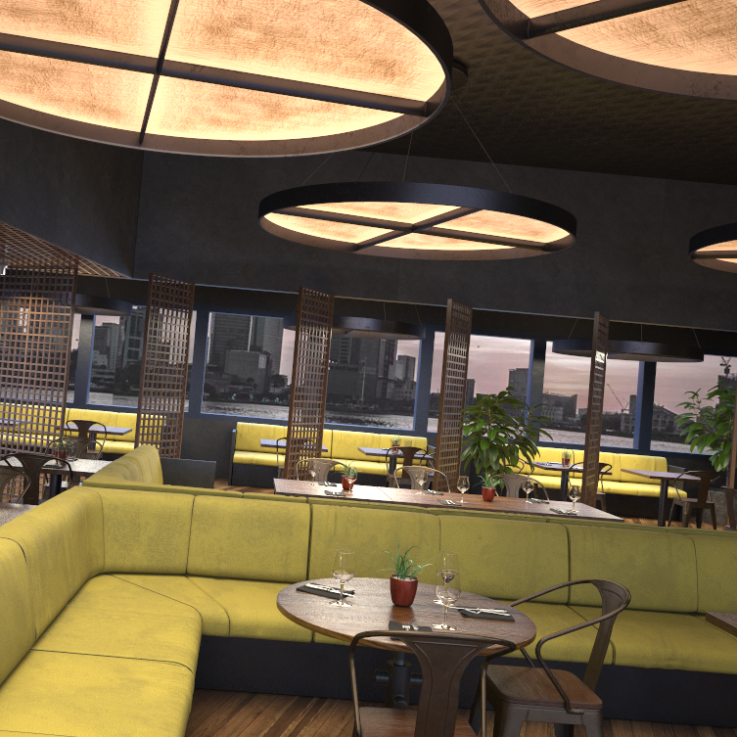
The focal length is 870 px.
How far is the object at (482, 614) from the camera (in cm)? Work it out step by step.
Edge pixels: (459, 611), (512, 615)
Actual size ≈ 21.3 cm
Size in pixels = √((512 − 459)² + (615 − 611)²) = 53 px
Depth = focal length × actual size / size in pixels = 870 × 21.3 / 53 = 349.6 cm
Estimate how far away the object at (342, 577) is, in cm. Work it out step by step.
Edge pixels: (343, 549), (343, 606)
Actual size ≈ 22.2 cm
Size in pixels = 606 − 549 = 57 px
Depth = focal length × actual size / size in pixels = 870 × 22.2 / 57 = 338.8 cm
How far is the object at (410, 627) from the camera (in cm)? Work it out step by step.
Edge pixels: (388, 625), (432, 628)
Actual size ≈ 15.9 cm
Size in pixels = √((432 − 388)² + (628 − 625)²) = 44 px
Depth = focal length × actual size / size in pixels = 870 × 15.9 / 44 = 314.4 cm
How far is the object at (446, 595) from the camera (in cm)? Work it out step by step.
Edge pixels: (449, 568), (445, 630)
Actual size ≈ 22.7 cm
Size in pixels = √((449 − 445)² + (630 − 568)²) = 62 px
Depth = focal length × actual size / size in pixels = 870 × 22.7 / 62 = 318.5 cm
